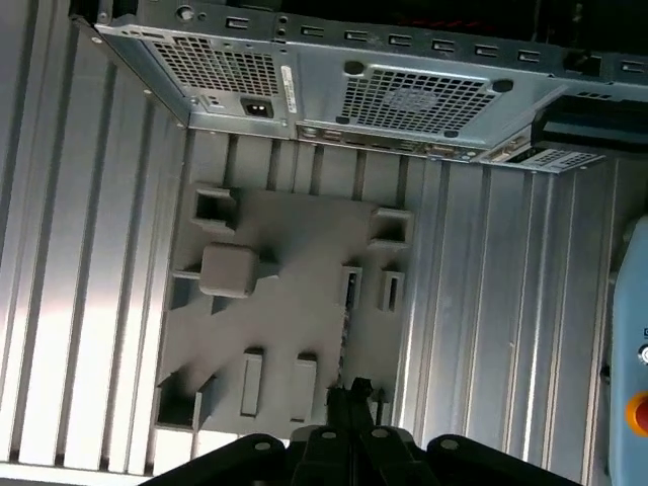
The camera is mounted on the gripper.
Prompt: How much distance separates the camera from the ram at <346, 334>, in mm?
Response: 356 mm.

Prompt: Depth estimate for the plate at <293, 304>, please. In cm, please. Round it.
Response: 36 cm.

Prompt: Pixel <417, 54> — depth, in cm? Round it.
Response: 20 cm.

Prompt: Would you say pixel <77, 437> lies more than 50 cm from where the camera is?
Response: No.

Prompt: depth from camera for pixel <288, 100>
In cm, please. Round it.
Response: 27 cm.

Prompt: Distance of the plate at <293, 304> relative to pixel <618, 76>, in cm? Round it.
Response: 27 cm.

